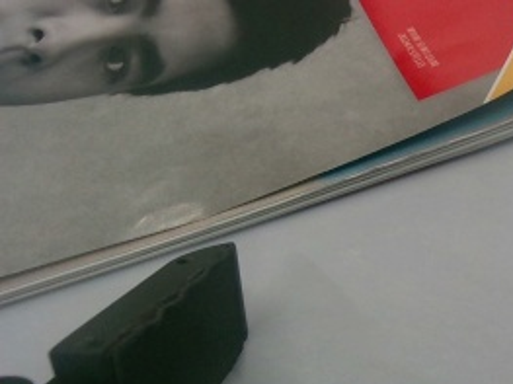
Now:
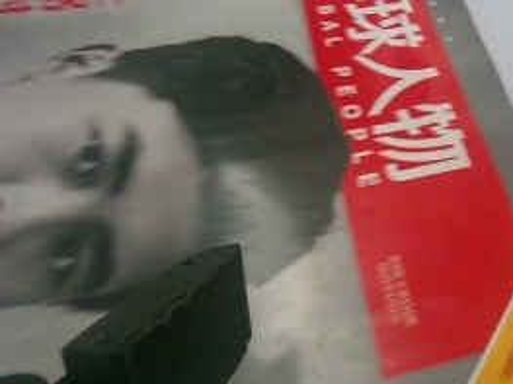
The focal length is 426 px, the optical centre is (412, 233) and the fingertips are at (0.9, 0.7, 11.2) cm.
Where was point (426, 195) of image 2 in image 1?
out of view
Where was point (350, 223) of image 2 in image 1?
[366, 13]
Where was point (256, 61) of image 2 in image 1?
out of view
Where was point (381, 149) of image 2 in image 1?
out of view
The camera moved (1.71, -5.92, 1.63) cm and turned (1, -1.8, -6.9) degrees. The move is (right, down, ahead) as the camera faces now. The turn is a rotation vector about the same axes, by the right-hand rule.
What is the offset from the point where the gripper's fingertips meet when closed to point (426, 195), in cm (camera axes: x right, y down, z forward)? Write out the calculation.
In image 1: out of view, so can't triangulate
Depth: about 12.9 cm
Right of the camera = (x - centre x) * depth / focal length = (426 - 412) * 12.9 / 426 = 0.4 cm
Down from the camera = (y - centre y) * depth / focal length = (195 - 233) * 12.9 / 426 = -1.2 cm
Offset = (right, down, depth) - fingertips = (0.4, -1.2, 12.9) - (0.9, 0.7, 11.2) = (-0.5, -1.9, 1.7) cm
Between the fingers? no
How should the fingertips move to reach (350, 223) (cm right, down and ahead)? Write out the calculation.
In image 1: (366, 13)
Lens distortion: small
With the camera's turn undone = (366, 13) rotated by (-1, 1.8, 6.9) degrees = (406, 20)
Shift in y = 20 - 223 = -203 px
Pixels from centre = 20 - 233 = -213 px
Depth = (focal length * move down - pixels from centre * move ahead) / shift = (426 * (-5.92) - (-213) * 1.63) / (-203) = (-2521.92 - (-347.19)) / (-203) = -2174.73 / (-203) = 10.7 cm
Right of the camera = (x - centre x) * depth / focal length = (350 - 412) * 10.7 / 426 = -1.6 cm
Down from the camera = (y - centre y) * depth / focal length = (223 - 233) * 10.7 / 426 = -0.3 cm
Offset = (right, down, depth) - fingertips = (-1.6, -0.3, 10.7) - (0.9, 0.7, 11.2) = (-2.5, -1.0, -0.5) cm
Between the fingers? maybe
